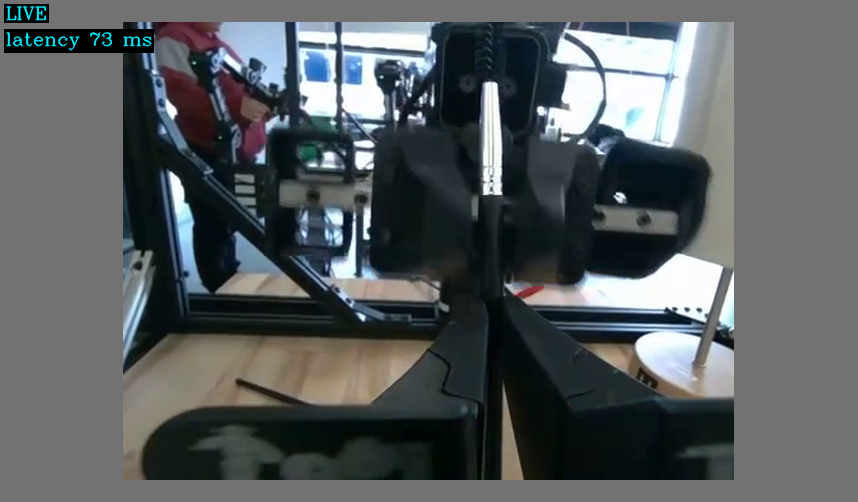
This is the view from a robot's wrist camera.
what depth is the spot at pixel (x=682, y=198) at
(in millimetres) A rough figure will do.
169 mm.
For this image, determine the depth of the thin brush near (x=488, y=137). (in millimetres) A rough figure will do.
123 mm.
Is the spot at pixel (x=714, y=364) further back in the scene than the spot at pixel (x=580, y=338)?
No.
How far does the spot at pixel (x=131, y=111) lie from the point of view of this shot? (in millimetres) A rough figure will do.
444 mm.
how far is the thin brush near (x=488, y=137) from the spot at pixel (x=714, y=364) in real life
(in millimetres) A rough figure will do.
468 mm.
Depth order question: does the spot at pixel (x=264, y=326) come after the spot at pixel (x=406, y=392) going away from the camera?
Yes.
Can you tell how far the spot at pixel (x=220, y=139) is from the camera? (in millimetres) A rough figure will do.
1555 mm.
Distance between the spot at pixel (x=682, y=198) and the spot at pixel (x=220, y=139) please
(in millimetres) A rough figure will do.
1677 mm.
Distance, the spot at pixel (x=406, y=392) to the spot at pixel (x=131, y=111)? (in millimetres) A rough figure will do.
513 mm.
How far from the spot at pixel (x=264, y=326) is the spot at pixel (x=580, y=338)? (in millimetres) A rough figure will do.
407 mm.
